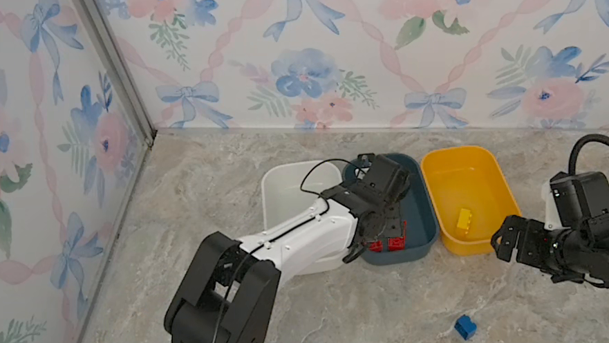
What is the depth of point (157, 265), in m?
1.003
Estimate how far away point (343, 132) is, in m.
1.238
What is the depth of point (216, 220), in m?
1.074
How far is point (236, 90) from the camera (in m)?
1.180
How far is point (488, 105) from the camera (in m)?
1.215
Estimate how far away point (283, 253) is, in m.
0.562
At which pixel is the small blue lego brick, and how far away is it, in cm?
(464, 324), 89.8 cm
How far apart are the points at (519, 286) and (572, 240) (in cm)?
34.2
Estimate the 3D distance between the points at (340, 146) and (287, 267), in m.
0.670
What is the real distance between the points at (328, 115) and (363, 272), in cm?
42.0
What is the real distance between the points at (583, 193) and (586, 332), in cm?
41.5
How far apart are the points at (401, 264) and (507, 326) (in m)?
0.223
